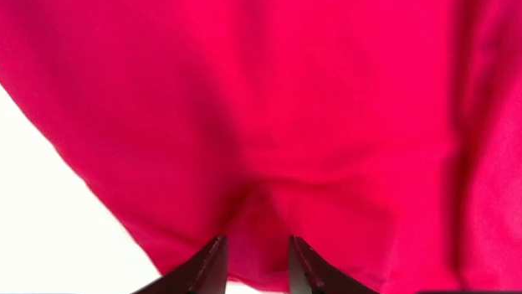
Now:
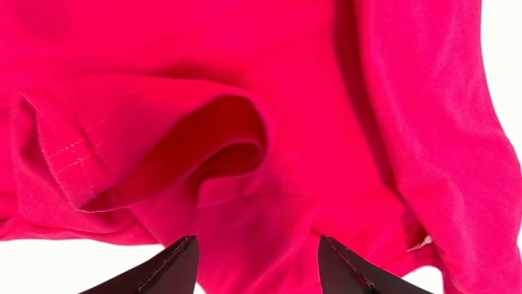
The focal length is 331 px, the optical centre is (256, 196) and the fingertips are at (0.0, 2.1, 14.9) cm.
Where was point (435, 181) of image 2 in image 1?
[490, 274]
